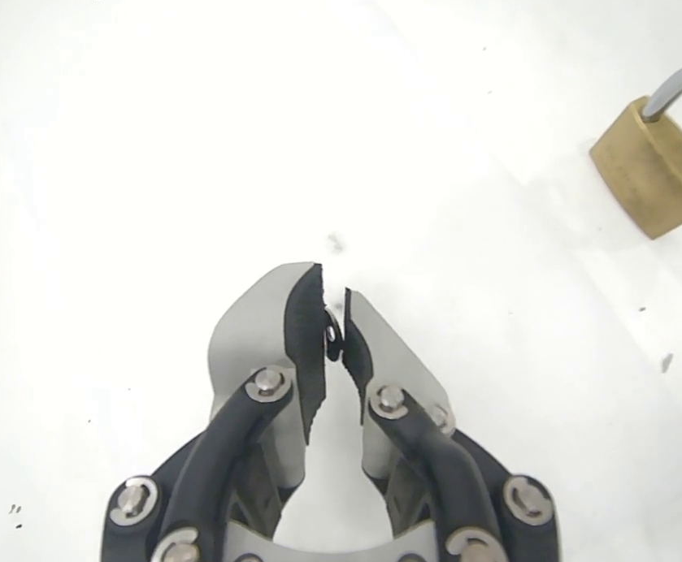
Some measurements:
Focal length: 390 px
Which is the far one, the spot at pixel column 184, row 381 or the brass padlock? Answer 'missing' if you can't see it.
The spot at pixel column 184, row 381
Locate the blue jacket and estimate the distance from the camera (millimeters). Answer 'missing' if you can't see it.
missing
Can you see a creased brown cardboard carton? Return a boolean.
False
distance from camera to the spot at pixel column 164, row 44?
Approx. 210 millimetres
